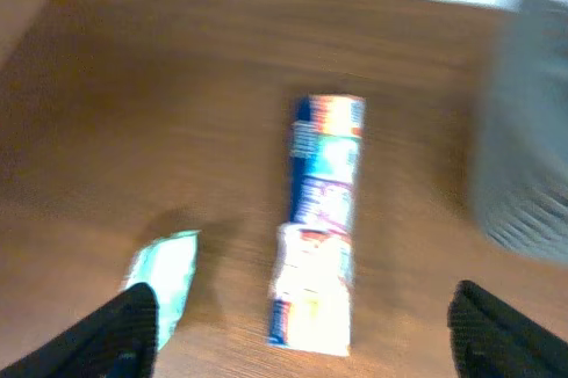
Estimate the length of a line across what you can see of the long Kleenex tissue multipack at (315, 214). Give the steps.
Physical size ≈ 26.5 cm
Edge pixels: (307, 351), (323, 95)
Apparent size = √((323 - 307)² + (351 - 95)²) = 256 px
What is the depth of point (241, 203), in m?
0.453
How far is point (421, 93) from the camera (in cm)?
48.2
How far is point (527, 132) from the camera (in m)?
0.153
